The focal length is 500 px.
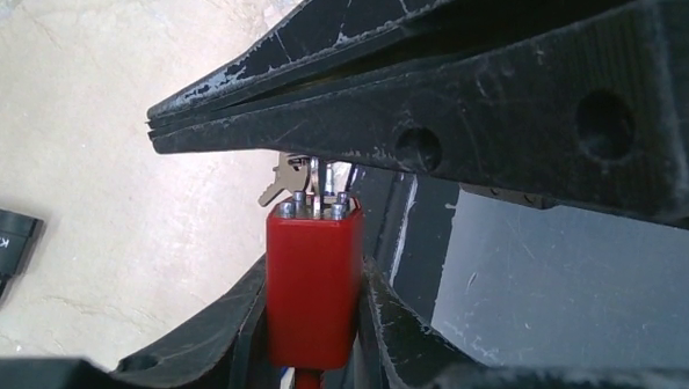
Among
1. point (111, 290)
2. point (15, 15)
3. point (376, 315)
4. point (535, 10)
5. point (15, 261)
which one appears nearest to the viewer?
point (535, 10)

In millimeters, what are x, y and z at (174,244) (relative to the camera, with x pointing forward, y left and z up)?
(446, 151, -45)

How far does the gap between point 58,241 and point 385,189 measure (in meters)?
0.30

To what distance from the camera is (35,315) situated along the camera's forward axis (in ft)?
1.34

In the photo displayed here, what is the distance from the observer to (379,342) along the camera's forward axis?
8.2 cm

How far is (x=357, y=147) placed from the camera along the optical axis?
0.293 ft

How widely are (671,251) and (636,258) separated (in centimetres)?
5.0

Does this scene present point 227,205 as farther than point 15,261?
Yes

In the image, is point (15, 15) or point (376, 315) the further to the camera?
point (15, 15)

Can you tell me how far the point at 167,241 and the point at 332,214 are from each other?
1.251 feet

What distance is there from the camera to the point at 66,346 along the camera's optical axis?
0.41m

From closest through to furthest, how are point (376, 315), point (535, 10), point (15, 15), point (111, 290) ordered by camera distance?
point (535, 10) < point (376, 315) < point (111, 290) < point (15, 15)

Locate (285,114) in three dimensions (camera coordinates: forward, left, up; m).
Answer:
(0.097, 0.011, 0.016)

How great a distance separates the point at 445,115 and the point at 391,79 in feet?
0.04

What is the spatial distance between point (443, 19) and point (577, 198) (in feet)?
0.11

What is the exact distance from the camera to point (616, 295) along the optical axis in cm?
53.3

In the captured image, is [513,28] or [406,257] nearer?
[513,28]

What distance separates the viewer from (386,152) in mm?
86

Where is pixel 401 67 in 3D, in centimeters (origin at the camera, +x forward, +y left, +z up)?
(8.3, -1.0, 2.1)

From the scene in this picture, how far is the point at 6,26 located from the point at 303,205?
49.0cm

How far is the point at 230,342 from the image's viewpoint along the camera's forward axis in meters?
0.08

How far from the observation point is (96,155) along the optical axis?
0.45 metres

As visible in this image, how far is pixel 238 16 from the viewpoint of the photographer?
0.51 m
